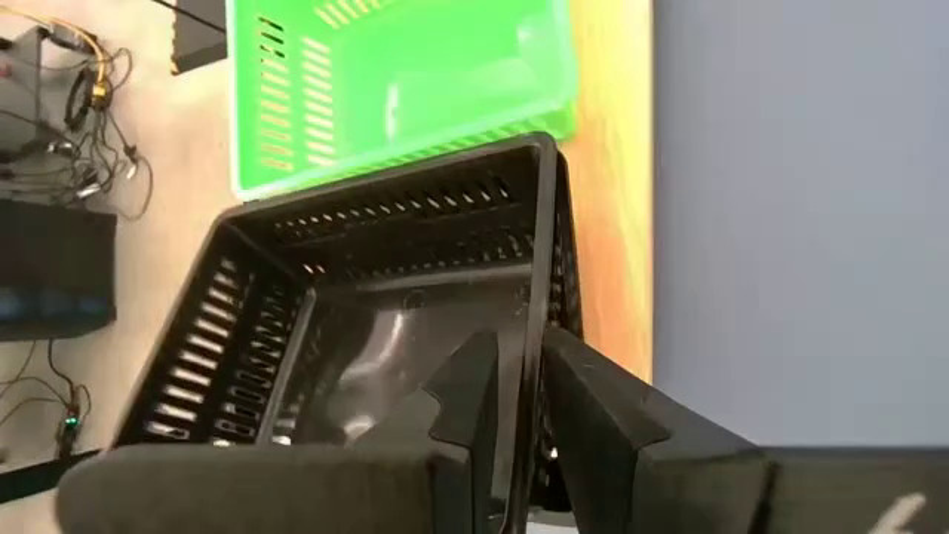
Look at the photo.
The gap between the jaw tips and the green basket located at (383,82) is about 9.2 in.
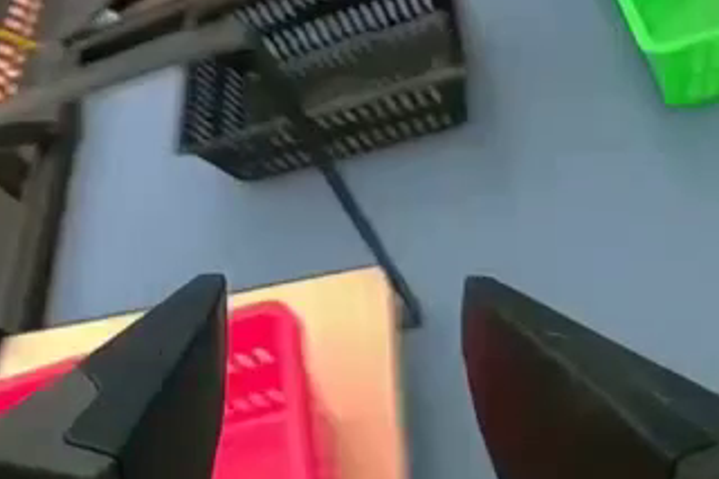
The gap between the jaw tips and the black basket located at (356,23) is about 13.5 in.
